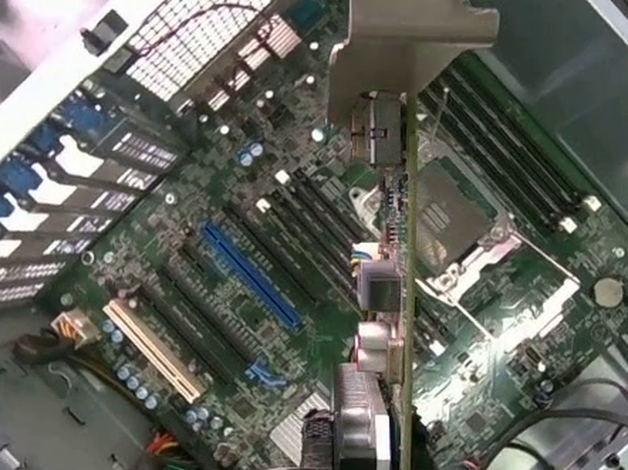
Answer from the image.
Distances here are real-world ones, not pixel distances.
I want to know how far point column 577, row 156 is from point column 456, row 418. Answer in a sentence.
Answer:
A string stretched from point column 577, row 156 to point column 456, row 418 would measure 18.9 cm.
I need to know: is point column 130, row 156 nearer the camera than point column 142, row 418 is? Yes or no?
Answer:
yes
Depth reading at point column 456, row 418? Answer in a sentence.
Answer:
From the viewpoint of this photo, point column 456, row 418 is 36.6 cm away.
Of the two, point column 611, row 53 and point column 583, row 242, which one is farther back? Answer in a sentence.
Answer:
Out of point column 611, row 53 and point column 583, row 242, the one further from the camera is point column 583, row 242.
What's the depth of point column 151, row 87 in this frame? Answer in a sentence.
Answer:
Point column 151, row 87 sits 31.5 cm from the camera.
